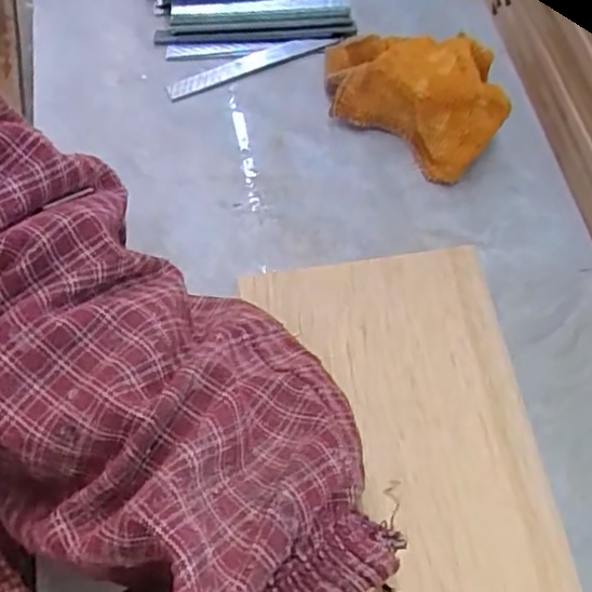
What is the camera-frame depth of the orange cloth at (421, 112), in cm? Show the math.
Opposite edges: (329, 108), (511, 108)
Physical size across the line of sight ≈ 10.6 cm
Size in the image = 511 − 329 = 182 px
Focal length ≈ 630 px
Depth = focal length × physical size / size in the image = 630 × 10.6 / 182 = 36.7 cm
